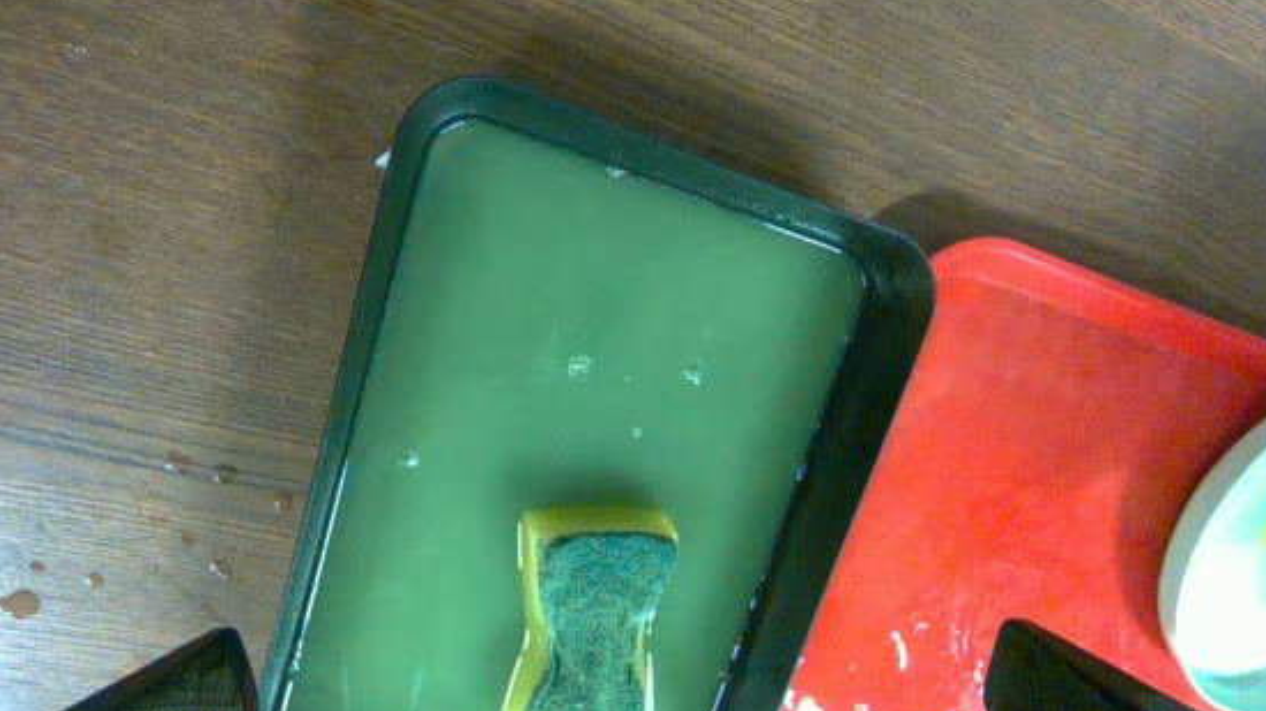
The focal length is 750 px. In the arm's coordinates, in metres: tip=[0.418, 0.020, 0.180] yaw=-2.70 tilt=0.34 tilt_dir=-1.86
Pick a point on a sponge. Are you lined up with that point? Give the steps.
Sponge: at (595, 551)
Going straight down, the gripper lands at: (506, 393)
Gap right in the image ≈ 0.028 m
Gap up in the image ≈ -0.054 m
Image right, in the arm's axes = (cos(yaw), sin(yaw)) = (cos(-2.70), sin(-2.70)) = (-0.904, -0.427)
Image up, in the arm's axes = (-sin(yaw), cos(yaw)) = (0.427, -0.904)
Move = gap right · image right + gap up · image up = 0.028 · (-0.904, -0.427) + (-0.054) · (0.427, -0.904) = (-0.048, 0.037) m
New position = tip + move = (0.418, 0.020) + (-0.048, 0.037) = (0.370, 0.057) m
Distance to move = √((-0.048)² + 0.037²) = 0.061 m
Lined up (within 0.02 m)? 0.061 ≥ 0.02, so no
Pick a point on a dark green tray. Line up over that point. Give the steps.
Dark green tray: at (489, 100)
Going straight down, the gripper lands at: (506, 393)
Gap right in the image ≈ -0.005 m
Gap up in the image ≈ 0.097 m
Image right, in the arm's axes = (cos(yaw), sin(yaw)) = (cos(-2.70), sin(-2.70)) = (-0.904, -0.427)
Image up, in the arm's axes = (-sin(yaw), cos(yaw)) = (0.427, -0.904)
Move = gap right · image right + gap up · image up = -0.005 · (-0.904, -0.427) + 0.097 · (0.427, -0.904) = (0.046, -0.086) m
New position = tip + move = (0.418, 0.020) + (0.046, -0.086) = (0.464, -0.066) m
Distance to move = √(0.046² + (-0.086)²) = 0.098 m
Lined up to begin with (within 0.02 m)? 0.098 ≥ 0.02, so no
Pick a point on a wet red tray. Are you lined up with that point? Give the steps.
Wet red tray: at (1087, 390)
Going straight down, the gripper lands at: (506, 393)
Gap right in the image ≈ 0.261 m
Gap up in the image ≈ -0.009 m
Image right, in the arm's axes = (cos(yaw), sin(yaw)) = (cos(-2.70), sin(-2.70)) = (-0.904, -0.427)
Image up, in the arm's axes = (-sin(yaw), cos(yaw)) = (0.427, -0.904)
Move = gap right · image right + gap up · image up = 0.261 · (-0.904, -0.427) + (-0.009) · (0.427, -0.904) = (-0.240, -0.103) m
New position = tip + move = (0.418, 0.020) + (-0.240, -0.103) = (0.178, -0.083) m
Distance to move = √((-0.240)² + (-0.103)²) = 0.261 m
Lined up (within 0.02 m)? 0.261 ≥ 0.02, so no
